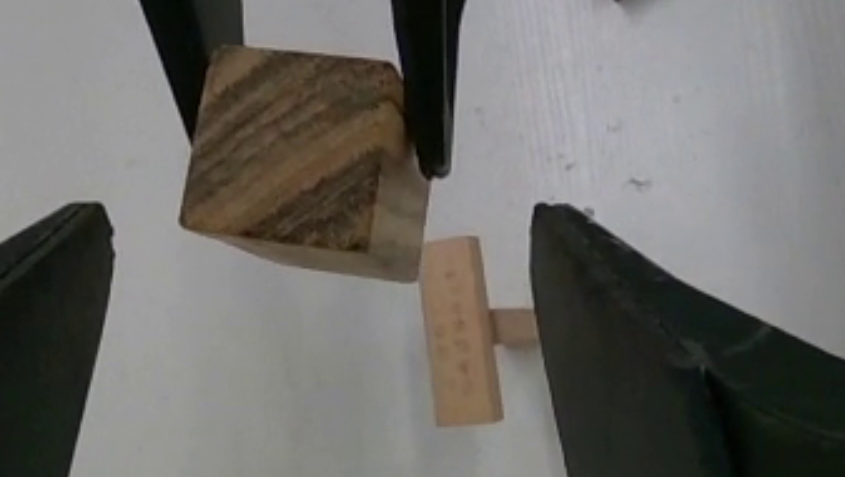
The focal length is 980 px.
Tell me how far into the scene the striped block @ [302, 161] sits, measured from the camera. Measure in cm.
Answer: 14.9 cm.
